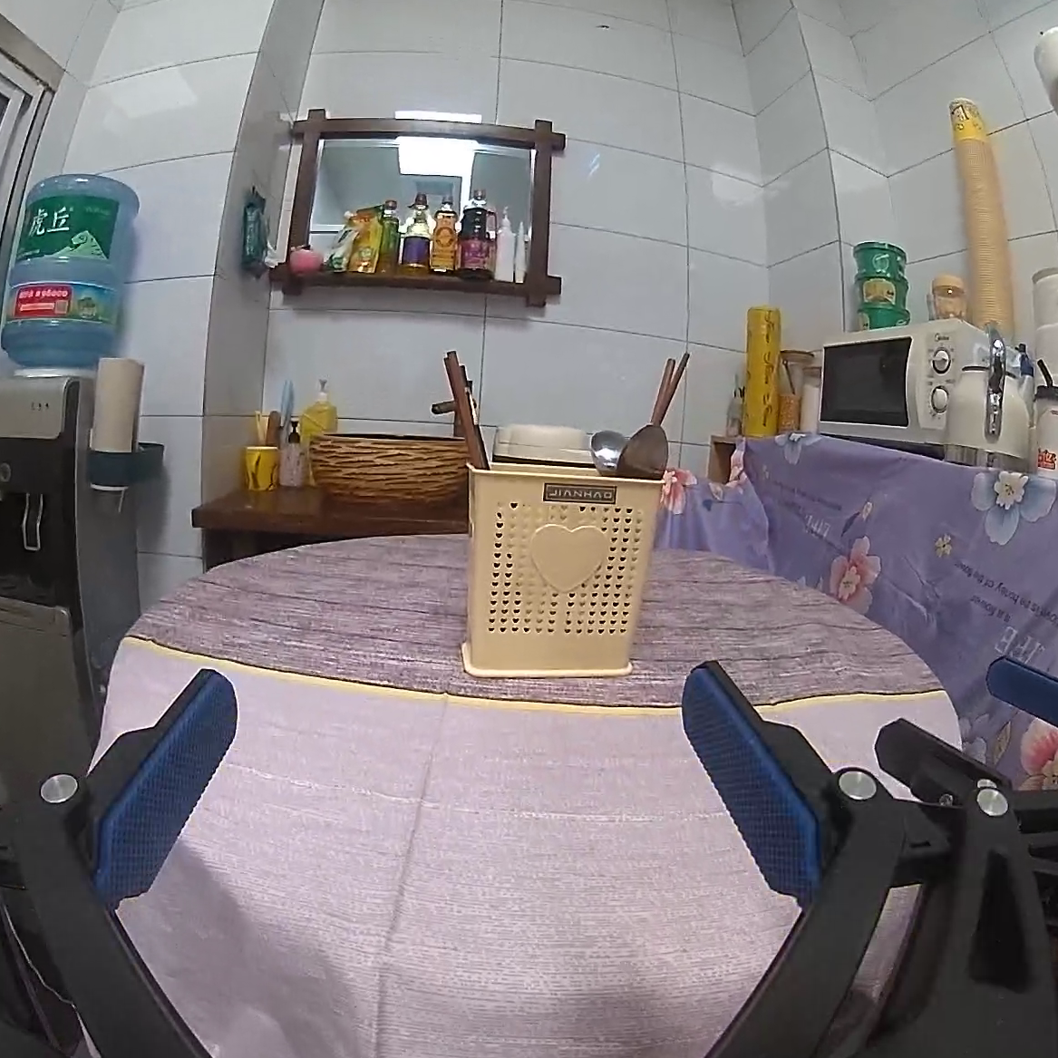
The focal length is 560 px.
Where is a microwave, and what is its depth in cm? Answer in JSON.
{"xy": [888, 384], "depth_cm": 87.7}
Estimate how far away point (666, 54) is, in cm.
129.4
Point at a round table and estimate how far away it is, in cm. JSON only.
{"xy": [458, 829], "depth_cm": 23.4}
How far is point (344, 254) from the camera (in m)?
1.295
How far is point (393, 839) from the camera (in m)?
0.223
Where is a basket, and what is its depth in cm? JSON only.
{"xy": [385, 466], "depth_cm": 105.0}
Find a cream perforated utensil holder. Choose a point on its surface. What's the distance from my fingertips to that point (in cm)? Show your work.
Where the fingertips would meet: at (458, 656), depth ≈ 13.1 cm
Cream perforated utensil holder: at (561, 579), depth ≈ 39.2 cm
Ahead = object depth − fingertip depth = 39.2 − 13.1 = 26.1 cm
Right of the fingertips ≈ 7.3 cm
Down from the fingertips ≈ 1.4 cm
Straight-line distance = √(ahead² + right² + down²) = √(26.1² + 7.3² + 1.4²) = 27.1 cm
